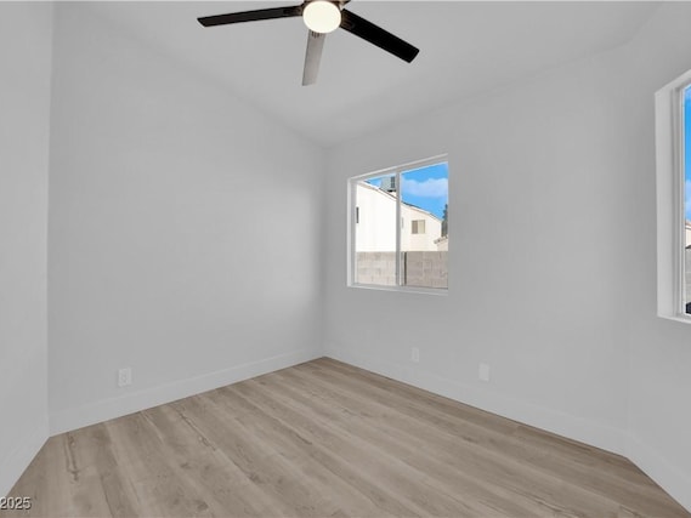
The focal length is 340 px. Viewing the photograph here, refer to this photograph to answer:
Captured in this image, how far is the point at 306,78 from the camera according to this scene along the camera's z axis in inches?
83.1

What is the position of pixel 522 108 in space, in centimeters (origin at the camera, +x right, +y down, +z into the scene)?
(129, -110, 248)

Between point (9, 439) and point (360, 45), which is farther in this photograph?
point (360, 45)

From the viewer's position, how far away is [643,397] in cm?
191

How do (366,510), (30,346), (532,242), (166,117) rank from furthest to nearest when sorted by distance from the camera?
(166,117) > (532,242) > (30,346) > (366,510)

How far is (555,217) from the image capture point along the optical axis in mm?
2326

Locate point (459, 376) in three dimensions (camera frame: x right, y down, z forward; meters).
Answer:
(0.95, 0.98, 2.84)

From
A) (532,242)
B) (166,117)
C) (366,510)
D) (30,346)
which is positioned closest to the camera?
(366,510)

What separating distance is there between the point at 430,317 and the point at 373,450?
4.21ft

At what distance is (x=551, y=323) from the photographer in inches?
92.0

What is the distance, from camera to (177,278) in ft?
9.67

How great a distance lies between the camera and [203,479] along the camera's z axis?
1.86 m

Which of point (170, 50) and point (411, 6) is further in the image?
point (170, 50)

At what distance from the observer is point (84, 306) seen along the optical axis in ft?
8.12

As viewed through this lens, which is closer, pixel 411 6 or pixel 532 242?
pixel 411 6

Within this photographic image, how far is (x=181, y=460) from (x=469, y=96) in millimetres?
3255

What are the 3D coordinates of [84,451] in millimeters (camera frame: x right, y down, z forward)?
(-1590, 1177, 2121)

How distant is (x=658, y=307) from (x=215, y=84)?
12.1 feet

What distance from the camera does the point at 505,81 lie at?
252cm

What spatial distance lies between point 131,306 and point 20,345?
838 mm

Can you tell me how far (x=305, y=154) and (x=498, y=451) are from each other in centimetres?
333

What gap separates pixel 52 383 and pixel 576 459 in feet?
11.0

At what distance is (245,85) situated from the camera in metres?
3.15
